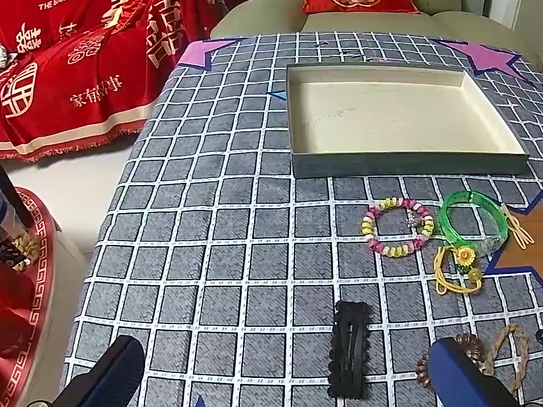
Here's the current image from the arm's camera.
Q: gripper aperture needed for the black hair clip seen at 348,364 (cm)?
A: Approximately 3.0 cm.
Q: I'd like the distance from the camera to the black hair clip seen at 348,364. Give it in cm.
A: Looks like 24.5 cm.
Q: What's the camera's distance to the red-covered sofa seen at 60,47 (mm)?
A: Close to 1034 mm.
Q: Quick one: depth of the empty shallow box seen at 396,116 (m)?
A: About 0.413 m from the camera.
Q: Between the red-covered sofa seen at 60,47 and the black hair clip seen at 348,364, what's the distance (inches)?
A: ~62.0 in
